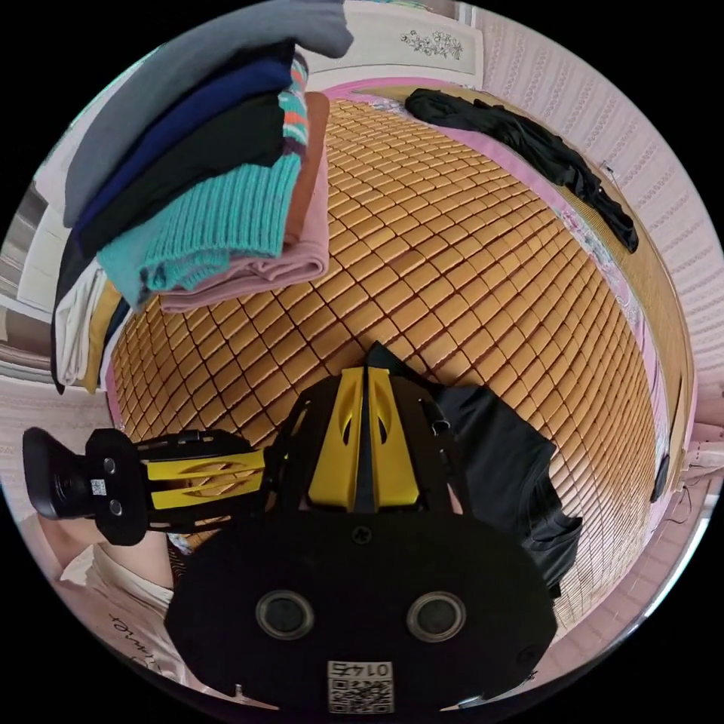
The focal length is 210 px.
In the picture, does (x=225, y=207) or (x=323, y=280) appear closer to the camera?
(x=225, y=207)

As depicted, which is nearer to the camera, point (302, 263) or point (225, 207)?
point (225, 207)

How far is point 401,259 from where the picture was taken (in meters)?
0.224

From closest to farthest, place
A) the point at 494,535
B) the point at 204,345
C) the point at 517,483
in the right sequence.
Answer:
the point at 494,535 → the point at 517,483 → the point at 204,345

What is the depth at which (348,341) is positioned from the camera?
21.5cm

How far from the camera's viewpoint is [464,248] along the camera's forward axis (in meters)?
0.223

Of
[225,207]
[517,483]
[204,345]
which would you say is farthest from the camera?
[204,345]

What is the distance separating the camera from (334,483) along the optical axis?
0.062 m

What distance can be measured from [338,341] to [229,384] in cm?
13.7

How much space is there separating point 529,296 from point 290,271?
0.296 metres

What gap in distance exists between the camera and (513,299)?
0.700ft

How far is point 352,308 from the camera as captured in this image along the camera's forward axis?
0.219m

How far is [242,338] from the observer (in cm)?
22.2

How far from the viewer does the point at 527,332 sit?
20.7 cm

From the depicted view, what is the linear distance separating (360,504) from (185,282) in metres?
0.277

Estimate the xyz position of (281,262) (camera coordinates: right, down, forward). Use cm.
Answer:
(-8.1, -10.8, 19.0)

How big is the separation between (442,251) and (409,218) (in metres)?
0.067

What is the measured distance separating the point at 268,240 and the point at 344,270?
0.106m

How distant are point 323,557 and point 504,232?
1.227 ft

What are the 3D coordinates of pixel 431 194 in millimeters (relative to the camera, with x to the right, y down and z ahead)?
(102, -257, 238)

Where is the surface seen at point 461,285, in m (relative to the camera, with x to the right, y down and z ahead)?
(0.116, -0.097, 0.217)

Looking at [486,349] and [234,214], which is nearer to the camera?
[234,214]

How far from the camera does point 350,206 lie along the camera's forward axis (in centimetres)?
23.8
